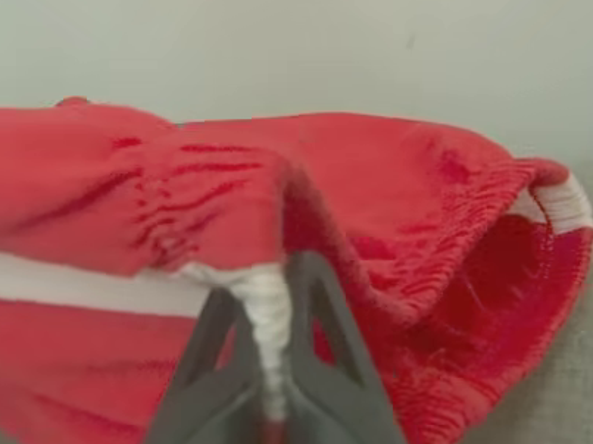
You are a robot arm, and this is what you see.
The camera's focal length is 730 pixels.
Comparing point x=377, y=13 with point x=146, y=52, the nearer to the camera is point x=377, y=13.
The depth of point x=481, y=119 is 46 cm.
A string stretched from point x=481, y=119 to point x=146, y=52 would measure 25 cm.
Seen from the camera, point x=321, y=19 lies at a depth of 47 cm.
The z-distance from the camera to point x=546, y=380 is 21 cm.
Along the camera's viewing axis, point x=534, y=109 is 44 cm out.
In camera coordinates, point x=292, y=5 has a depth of 47 cm.
